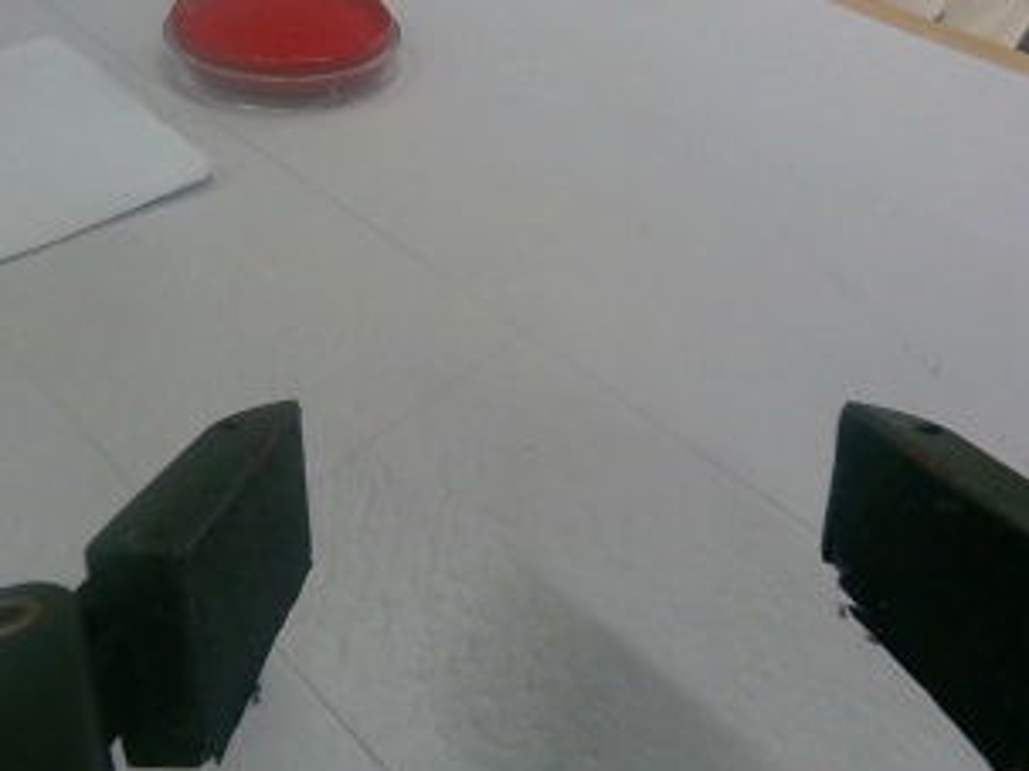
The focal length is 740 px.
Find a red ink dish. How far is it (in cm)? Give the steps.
Position in the image: (269, 52)
Endpoints: (174, 52), (395, 52)
Size in the image = 395 - 174 = 221 px
True size ≈ 7.2 cm
Distance from the camera = focal length × true size / size in the image = 740 × 7.2 / 221 = 24.1 cm
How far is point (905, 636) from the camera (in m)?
0.083
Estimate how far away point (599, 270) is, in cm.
20.4
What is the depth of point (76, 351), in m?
0.165
